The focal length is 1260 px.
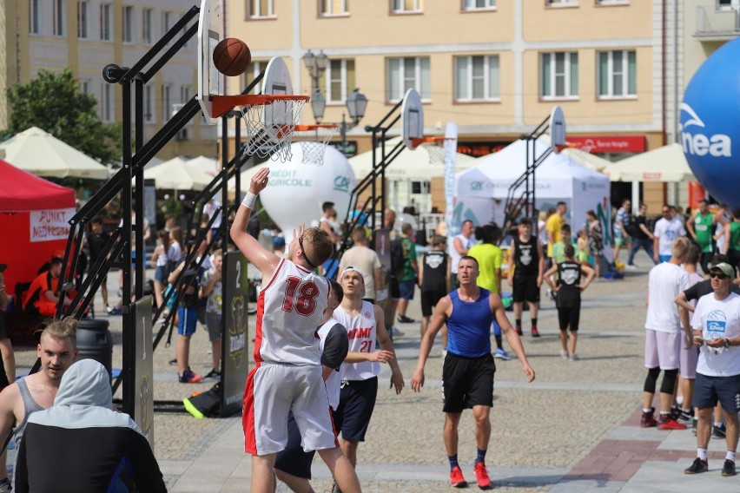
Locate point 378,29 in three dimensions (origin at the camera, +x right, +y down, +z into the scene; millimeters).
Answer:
(302, -7927, 46219)

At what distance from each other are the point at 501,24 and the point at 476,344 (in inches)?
1437

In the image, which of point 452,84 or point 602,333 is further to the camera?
point 452,84

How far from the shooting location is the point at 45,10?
2158 cm

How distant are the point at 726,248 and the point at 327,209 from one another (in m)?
6.61

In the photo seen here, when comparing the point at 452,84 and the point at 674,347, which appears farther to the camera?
the point at 452,84

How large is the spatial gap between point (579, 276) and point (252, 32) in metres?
33.2

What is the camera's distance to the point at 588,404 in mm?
12984

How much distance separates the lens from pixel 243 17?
47.9 metres

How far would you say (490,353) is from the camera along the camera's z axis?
9.78 meters

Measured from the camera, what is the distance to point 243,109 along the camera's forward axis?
31.9 ft

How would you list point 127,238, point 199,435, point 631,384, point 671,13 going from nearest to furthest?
point 127,238 → point 199,435 → point 631,384 → point 671,13

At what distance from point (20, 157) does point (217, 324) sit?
899 centimetres

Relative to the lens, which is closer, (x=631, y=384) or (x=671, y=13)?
(x=631, y=384)

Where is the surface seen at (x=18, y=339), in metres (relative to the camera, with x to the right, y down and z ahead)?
(-4.89, 1.30, 17.58)

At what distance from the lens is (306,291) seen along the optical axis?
7.29 m

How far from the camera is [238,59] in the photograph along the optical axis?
8.33 m

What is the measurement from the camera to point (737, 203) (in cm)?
1114

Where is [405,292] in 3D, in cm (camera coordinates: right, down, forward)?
(54, 72, 1950)

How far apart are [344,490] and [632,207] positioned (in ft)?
125

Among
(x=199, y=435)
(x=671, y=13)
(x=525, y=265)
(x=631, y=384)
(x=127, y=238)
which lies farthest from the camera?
(x=671, y=13)

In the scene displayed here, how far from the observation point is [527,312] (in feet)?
74.1

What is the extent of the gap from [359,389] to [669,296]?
12.8ft
